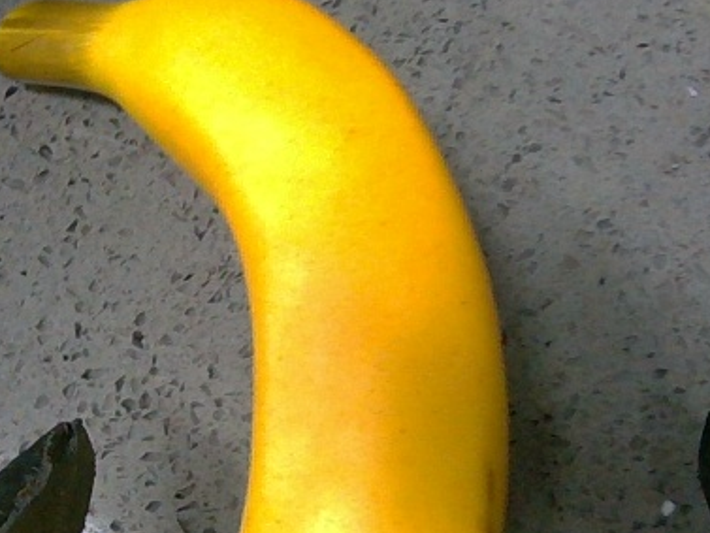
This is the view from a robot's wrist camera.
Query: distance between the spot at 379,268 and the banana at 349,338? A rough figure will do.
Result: 10 millimeters
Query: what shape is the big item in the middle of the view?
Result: It's a long, curved shape that narrows to a stubby end at the top left.
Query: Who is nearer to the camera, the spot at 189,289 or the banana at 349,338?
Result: The banana at 349,338
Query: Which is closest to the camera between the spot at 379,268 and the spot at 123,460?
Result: The spot at 379,268
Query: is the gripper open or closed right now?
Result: It's open, with the fingertips far apart at the left and right edges.
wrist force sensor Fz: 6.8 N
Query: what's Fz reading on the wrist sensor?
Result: 6.8 N
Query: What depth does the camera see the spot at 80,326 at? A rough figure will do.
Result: 140 millimeters
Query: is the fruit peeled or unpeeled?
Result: Unpeeled
